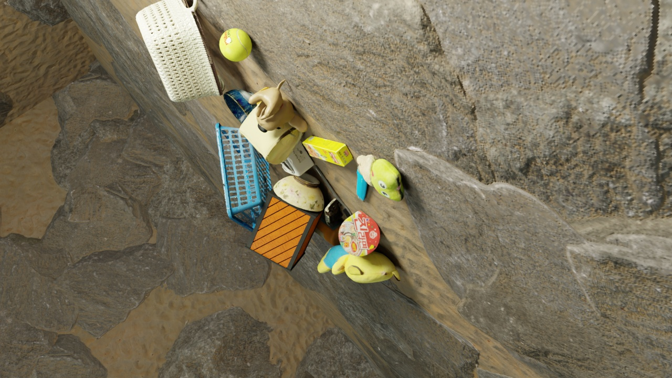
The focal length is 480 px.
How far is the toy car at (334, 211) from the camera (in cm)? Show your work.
Edge pixels: (334, 198), (334, 228)
True size ≈ 8.0 cm
Size in the image = 228 − 198 = 30 px
Depth = focal length × true size / size in the image = 480 × 8.0 / 30 = 128.0 cm
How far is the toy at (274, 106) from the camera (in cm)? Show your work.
Edge pixels: (279, 82), (304, 132)
True size ≈ 11.9 cm
Size in the image = √((304 − 279)² + (132 − 82)²) = 56 px
Depth = focal length × true size / size in the image = 480 × 11.9 / 56 = 102.0 cm
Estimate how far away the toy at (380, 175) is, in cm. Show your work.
Edge pixels: (356, 185), (403, 185)
True size ≈ 8.7 cm
Size in the image = 403 − 356 = 47 px
Depth = focal length × true size / size in the image = 480 × 8.7 / 47 = 88.9 cm
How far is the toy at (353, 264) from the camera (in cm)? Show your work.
Edge pixels: (318, 263), (400, 278)
True size ≈ 22.1 cm
Size in the image = √((400 − 318)² + (278 − 263)²) = 83 px
Depth = focal length × true size / size in the image = 480 × 22.1 / 83 = 127.8 cm
